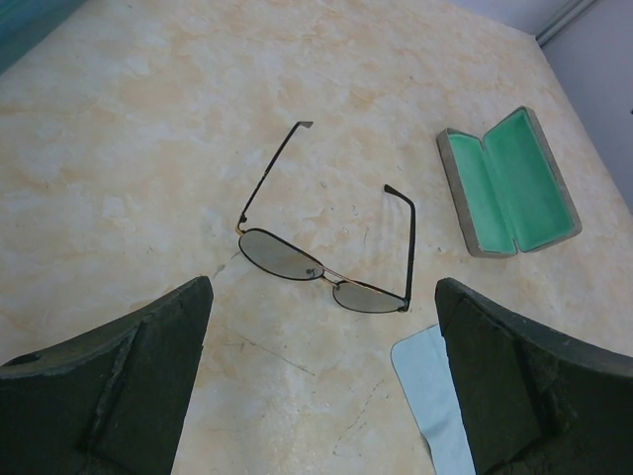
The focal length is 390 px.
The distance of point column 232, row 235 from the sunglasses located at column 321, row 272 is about 7.8 cm.
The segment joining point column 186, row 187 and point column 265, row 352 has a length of 13.5 cm.
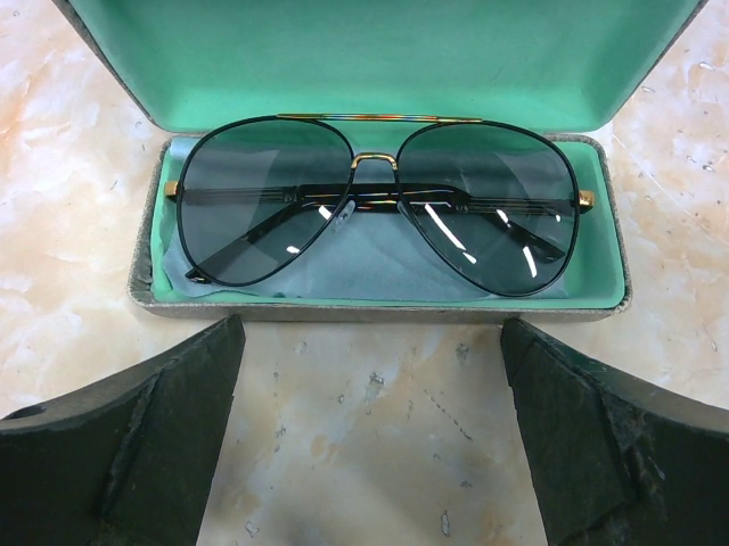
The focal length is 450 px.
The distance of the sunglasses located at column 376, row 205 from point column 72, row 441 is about 11.4 cm.
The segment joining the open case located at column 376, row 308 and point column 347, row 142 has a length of 5.7 cm.
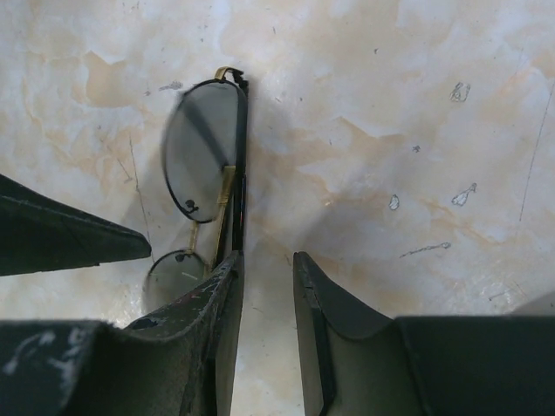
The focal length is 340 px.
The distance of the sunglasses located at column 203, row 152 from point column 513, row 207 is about 13.3 cm.
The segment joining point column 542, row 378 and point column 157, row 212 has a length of 17.6 cm.
